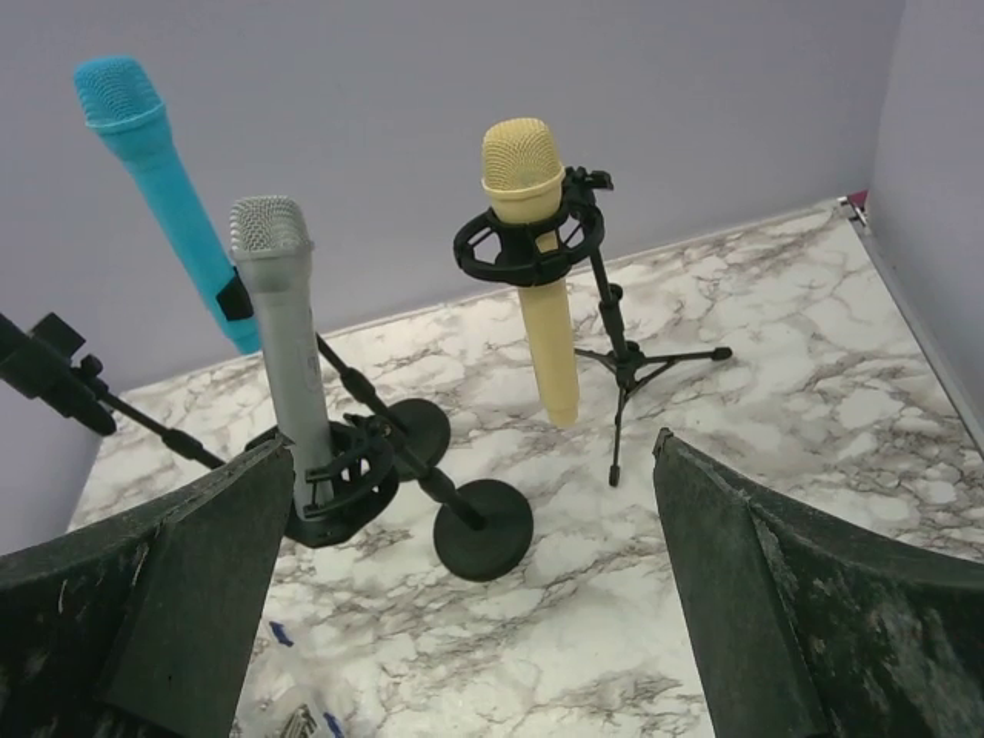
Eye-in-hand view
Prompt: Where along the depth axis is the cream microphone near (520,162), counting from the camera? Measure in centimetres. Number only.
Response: 34.4

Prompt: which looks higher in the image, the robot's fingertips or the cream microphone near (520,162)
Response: the cream microphone near (520,162)

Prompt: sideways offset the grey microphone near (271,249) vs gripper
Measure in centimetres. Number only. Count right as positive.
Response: -12.4

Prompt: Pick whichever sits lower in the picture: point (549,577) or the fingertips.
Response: point (549,577)

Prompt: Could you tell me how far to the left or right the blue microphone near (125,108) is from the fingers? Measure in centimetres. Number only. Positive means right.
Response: -22.7

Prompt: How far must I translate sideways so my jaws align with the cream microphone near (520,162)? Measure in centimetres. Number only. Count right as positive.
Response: 2.2

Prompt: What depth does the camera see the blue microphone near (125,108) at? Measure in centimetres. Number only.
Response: 37.8

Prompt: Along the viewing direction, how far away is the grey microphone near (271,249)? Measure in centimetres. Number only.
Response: 35.1

